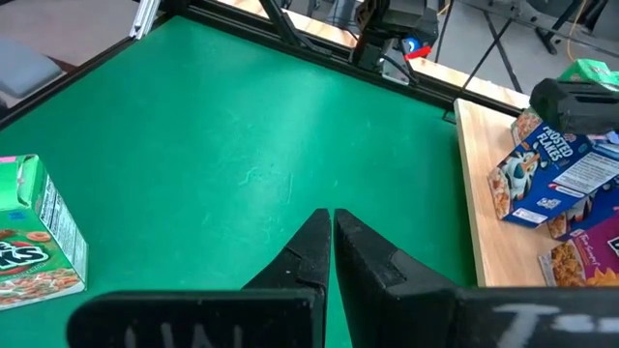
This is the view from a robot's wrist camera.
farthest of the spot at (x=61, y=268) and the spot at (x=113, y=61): spot at (x=113, y=61)
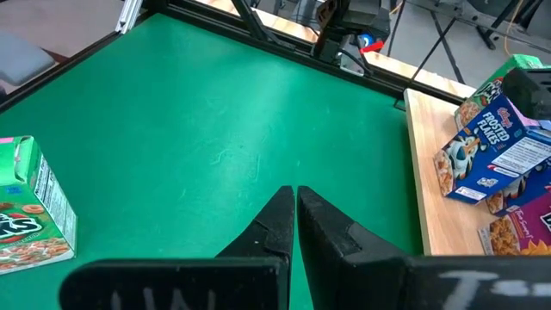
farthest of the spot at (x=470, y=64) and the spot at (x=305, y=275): spot at (x=470, y=64)
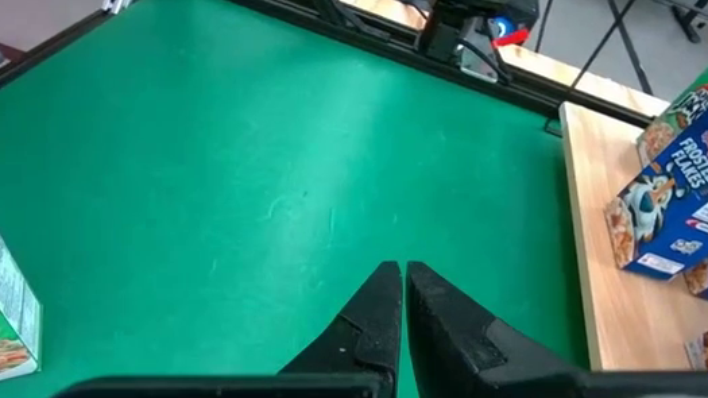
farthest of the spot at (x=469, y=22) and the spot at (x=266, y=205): spot at (x=469, y=22)
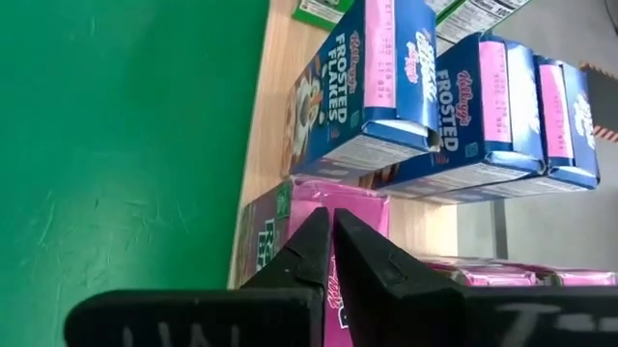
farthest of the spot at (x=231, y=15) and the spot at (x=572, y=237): spot at (x=572, y=237)
